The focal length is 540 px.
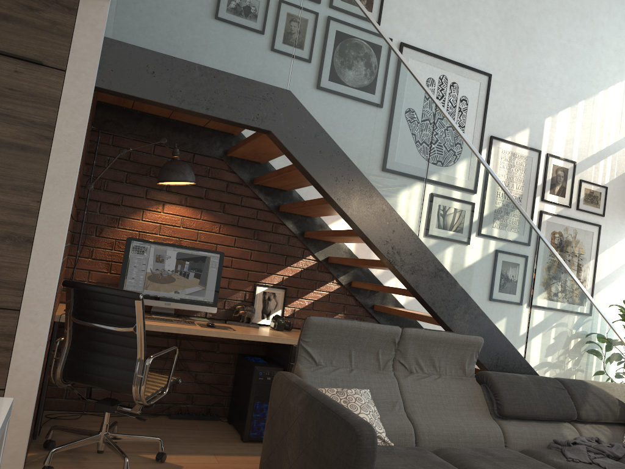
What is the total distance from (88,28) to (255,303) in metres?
2.39

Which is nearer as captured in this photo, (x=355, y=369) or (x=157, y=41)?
(x=157, y=41)

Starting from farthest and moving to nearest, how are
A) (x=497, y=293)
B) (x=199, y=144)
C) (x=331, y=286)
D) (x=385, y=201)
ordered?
(x=331, y=286)
(x=199, y=144)
(x=497, y=293)
(x=385, y=201)

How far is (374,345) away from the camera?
3.28 metres

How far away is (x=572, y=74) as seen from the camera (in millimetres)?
5731

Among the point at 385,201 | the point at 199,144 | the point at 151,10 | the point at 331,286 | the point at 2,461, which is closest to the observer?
the point at 2,461

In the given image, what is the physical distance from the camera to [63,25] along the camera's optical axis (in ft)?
8.50

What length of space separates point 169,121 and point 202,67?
3.91ft

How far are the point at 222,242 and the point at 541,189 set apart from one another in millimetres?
3359

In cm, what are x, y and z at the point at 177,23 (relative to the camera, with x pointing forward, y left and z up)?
(300, 75, 117)

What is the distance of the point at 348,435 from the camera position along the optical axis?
2.20 metres

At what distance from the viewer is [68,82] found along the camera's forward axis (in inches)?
102

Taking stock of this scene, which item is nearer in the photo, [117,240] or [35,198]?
[35,198]

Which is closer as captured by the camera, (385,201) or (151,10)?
(151,10)

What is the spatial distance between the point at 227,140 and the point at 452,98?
7.31ft

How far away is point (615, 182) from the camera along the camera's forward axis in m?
5.97

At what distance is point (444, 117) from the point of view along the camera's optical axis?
369 cm

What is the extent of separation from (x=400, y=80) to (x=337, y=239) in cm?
127

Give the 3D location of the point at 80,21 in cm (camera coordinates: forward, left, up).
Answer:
(262, 112, 103)

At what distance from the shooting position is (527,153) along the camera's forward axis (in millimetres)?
5462

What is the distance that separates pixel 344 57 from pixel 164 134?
1.53 m

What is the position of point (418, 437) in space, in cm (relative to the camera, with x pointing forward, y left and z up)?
(302, -59, -113)

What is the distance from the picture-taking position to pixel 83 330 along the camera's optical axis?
294cm
